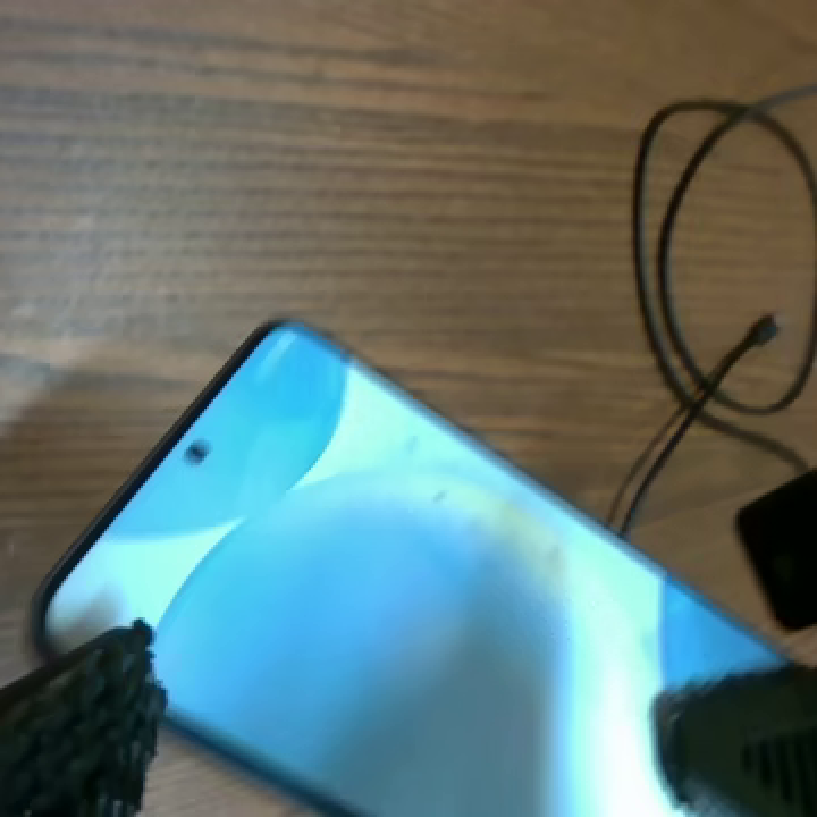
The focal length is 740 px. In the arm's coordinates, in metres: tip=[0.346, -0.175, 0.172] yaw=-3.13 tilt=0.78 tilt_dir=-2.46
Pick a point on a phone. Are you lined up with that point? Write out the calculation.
Phone: pixel (427, 643)
Where the gripper would land if it went straight down: (356, 612)
Error right in the image: about 0.012 m
Error up in the image: about -0.006 m
Image right, in the arm's axes = (cos(yaw), sin(yaw)) = (cos(-3.13), sin(-3.13)) = (-1.000, -0.012)
Image up, in the arm's axes = (-sin(yaw), cos(yaw)) = (0.012, -1.000)
Move = error right * image right + error up * image up = 0.012 * (-1.000, -0.012) + (-0.006) * (0.012, -1.000) = (-0.012, 0.006) m
Target = tip + move = (0.346, -0.175) + (-0.012, 0.006) = (0.334, -0.169) m
Distance to move = sqrt((-0.012)^2 + 0.006^2) = 0.013 m
Lined up (within 0.02 m)? 0.013 < 0.02, so yes
